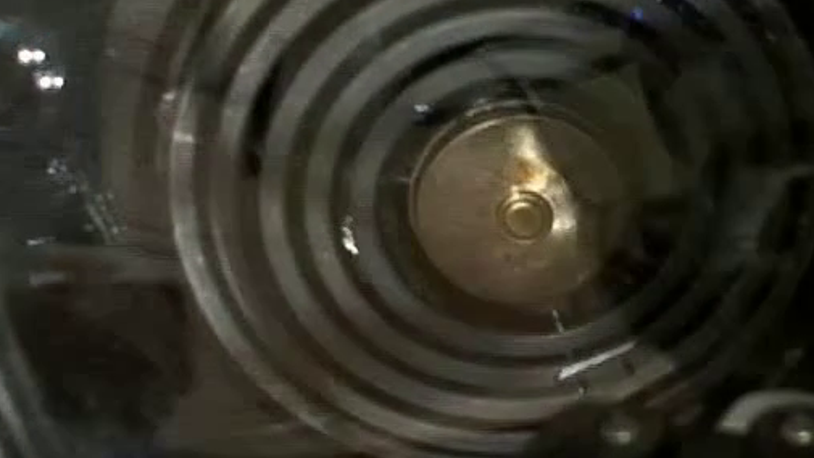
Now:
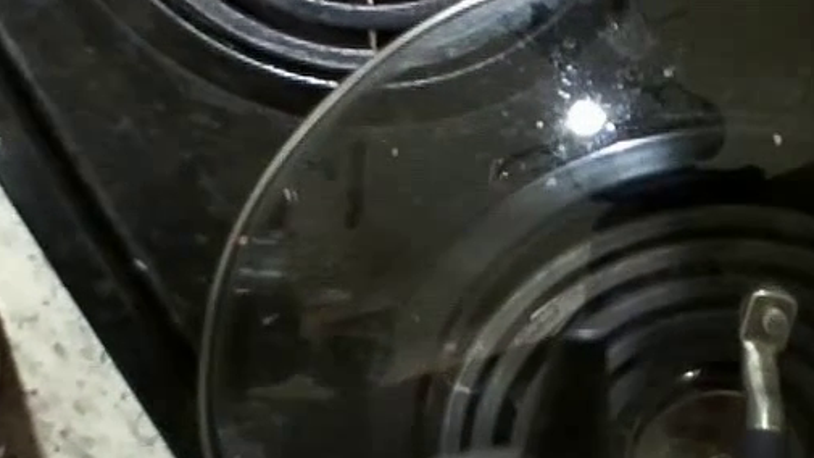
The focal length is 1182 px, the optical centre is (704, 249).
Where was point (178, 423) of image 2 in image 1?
out of view
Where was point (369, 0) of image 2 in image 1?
out of view
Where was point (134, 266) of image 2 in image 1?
out of view
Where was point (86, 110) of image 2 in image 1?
out of view
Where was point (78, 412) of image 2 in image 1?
out of view
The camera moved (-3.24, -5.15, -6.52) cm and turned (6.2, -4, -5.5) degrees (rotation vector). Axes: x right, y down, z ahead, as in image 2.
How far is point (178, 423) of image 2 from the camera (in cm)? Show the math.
Match in image 1: out of view, so can't triangulate
Depth ~ 37.7 cm
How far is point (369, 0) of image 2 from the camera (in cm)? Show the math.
Match in image 1: out of view, so can't triangulate
Depth ~ 34.2 cm
